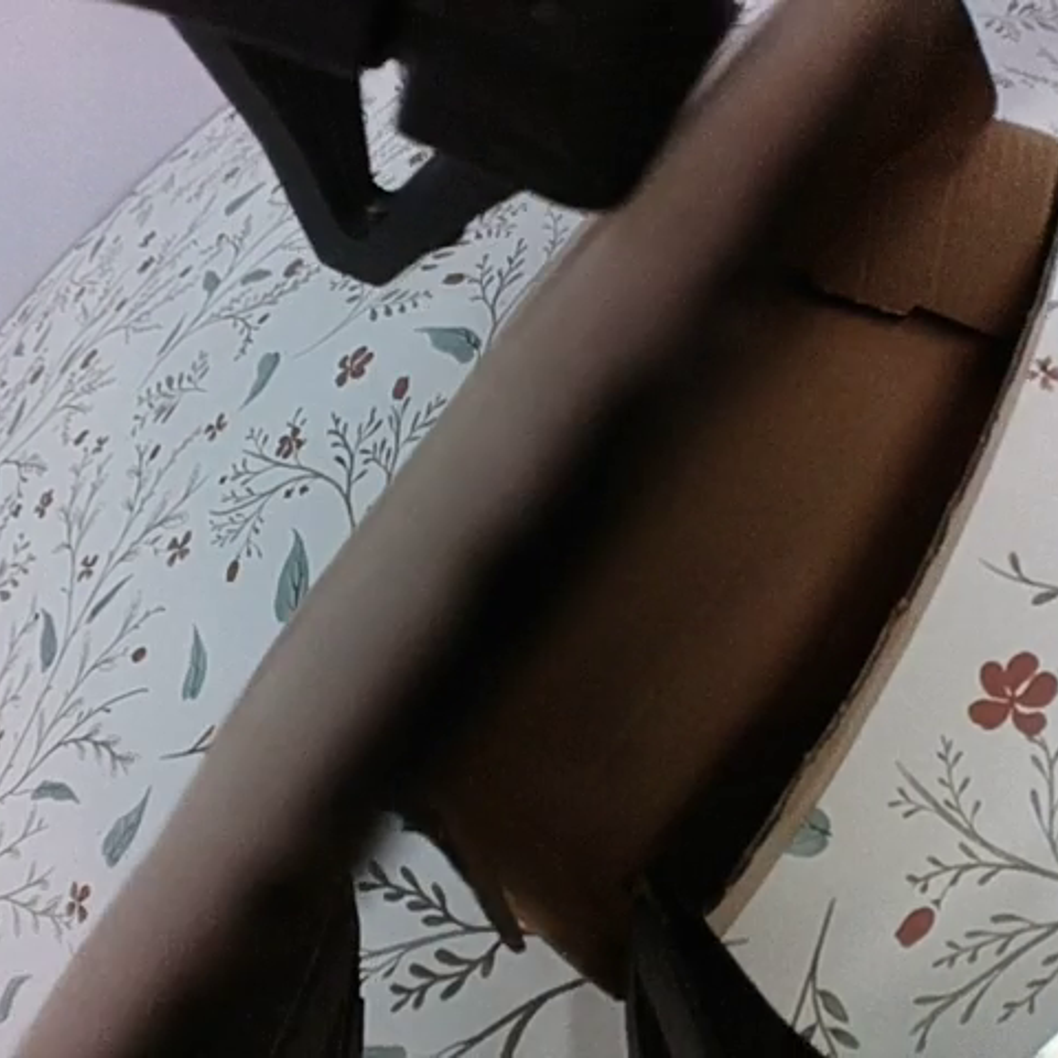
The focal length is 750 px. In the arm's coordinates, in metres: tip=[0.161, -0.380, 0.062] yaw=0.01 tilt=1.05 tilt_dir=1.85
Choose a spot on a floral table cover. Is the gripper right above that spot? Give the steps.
Floral table cover: at (76, 563)
Where the gripper would land: (616, 914)
Gap right in the picture ≈ -0.232 m
Gap up in the picture ≈ 0.133 m
Picture right, in the arm's axes = (cos(yaw), sin(yaw)) = (cos(0.01), sin(0.01)) = (1.000, 0.010)
Picture up, in the arm's axes = (-sin(yaw), cos(yaw)) = (-0.010, 1.000)
Move = gap right × picture right + gap up × picture up = -0.232 × (1.000, 0.010) + 0.133 × (-0.010, 1.000) = (-0.233, 0.131) m
New position = tip + move = (0.161, -0.380) + (-0.233, 0.131) = (-0.072, -0.249) m
Distance to move = √((-0.233)² + 0.131²) = 0.267 m
Lined up (within 0.02 m)? 0.267 ≥ 0.02, so no
